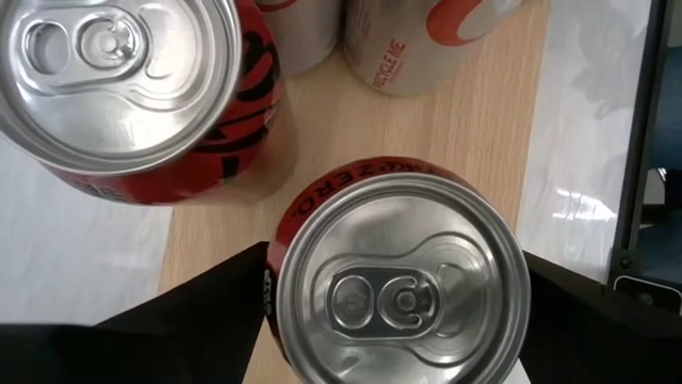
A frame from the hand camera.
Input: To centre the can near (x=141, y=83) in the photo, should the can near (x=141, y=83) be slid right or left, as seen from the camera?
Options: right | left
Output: right
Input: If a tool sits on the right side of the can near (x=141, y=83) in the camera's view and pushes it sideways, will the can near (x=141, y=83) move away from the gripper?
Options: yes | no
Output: yes
